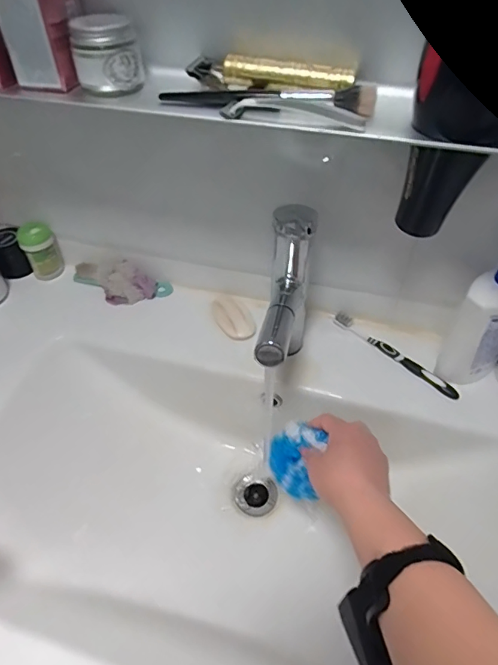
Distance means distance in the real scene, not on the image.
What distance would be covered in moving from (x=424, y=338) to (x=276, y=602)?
38.3cm

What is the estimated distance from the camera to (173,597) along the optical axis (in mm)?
590

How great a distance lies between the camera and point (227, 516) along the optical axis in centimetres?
63.4

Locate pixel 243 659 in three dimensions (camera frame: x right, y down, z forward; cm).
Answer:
(-0.6, 32.3, 45.7)

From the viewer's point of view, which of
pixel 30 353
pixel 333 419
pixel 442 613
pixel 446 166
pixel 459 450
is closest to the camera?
pixel 442 613

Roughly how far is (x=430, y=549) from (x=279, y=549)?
319 millimetres

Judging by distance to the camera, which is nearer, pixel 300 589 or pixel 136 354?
pixel 300 589

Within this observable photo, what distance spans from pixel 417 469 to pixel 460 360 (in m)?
0.14

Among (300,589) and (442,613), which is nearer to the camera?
(442,613)

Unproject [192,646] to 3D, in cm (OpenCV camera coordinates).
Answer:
(-5.7, 31.5, 46.3)

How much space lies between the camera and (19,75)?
439 millimetres

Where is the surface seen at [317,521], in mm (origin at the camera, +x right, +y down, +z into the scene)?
(90, 249, 609)

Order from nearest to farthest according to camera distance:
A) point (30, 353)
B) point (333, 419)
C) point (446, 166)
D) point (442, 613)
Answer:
point (442, 613)
point (446, 166)
point (333, 419)
point (30, 353)

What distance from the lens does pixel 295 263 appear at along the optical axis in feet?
1.65

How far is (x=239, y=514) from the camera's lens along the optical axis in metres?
0.64

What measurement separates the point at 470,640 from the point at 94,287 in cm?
61.1

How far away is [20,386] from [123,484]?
0.19m

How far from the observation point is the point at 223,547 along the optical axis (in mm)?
617

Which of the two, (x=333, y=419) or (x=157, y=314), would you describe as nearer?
(x=333, y=419)

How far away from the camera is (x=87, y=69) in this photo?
0.42 meters

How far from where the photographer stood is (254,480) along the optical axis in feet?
2.21

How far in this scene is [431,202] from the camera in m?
0.42

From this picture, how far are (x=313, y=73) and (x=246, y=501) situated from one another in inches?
20.95
